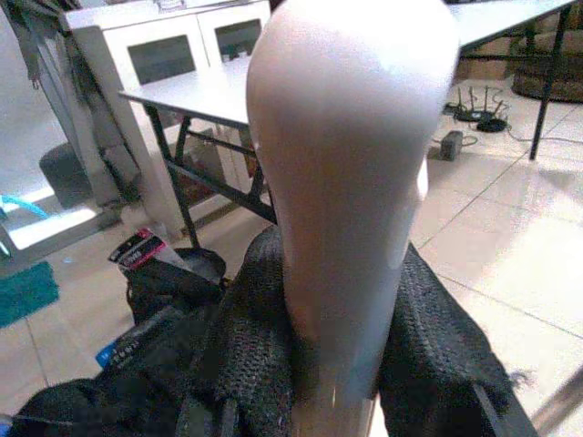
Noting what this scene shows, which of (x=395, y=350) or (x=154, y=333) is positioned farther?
(x=154, y=333)

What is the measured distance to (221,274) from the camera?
110.0cm

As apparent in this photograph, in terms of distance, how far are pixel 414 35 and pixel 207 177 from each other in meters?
0.952

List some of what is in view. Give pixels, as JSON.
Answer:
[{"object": "pale broom handle", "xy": [351, 182]}]

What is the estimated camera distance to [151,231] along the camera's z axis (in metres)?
0.940

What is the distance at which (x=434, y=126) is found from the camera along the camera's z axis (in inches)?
2.53

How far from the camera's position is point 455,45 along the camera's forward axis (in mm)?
67

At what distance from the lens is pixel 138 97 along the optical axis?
0.945 m

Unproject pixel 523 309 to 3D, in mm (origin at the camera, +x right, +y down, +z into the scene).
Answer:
(617, 238, 1001)

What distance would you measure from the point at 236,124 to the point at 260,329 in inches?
24.10

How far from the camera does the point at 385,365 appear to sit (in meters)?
0.068

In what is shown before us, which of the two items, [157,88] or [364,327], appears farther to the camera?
[157,88]

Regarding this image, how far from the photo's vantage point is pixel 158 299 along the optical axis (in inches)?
36.24

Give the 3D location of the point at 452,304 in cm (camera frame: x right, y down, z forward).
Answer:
(2.9, 1.5, 6.8)

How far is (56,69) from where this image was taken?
146.4 cm

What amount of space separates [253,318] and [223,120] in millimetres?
649
